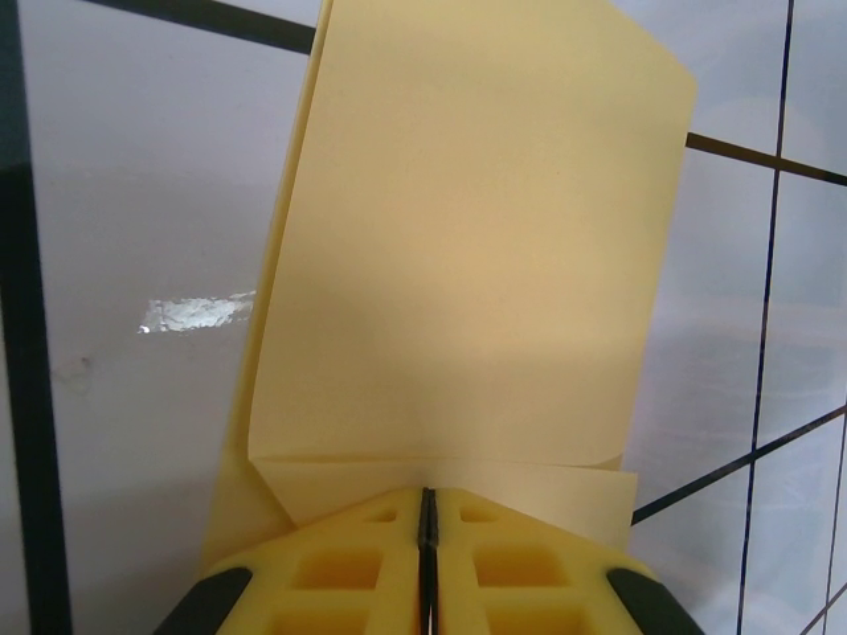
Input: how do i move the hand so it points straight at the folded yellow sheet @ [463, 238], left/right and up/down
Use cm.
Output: 0.6cm to the right, then 4.4cm up
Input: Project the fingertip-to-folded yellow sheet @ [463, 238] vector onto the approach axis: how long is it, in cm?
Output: about 2.2cm
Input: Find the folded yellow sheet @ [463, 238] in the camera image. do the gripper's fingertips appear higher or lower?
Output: lower
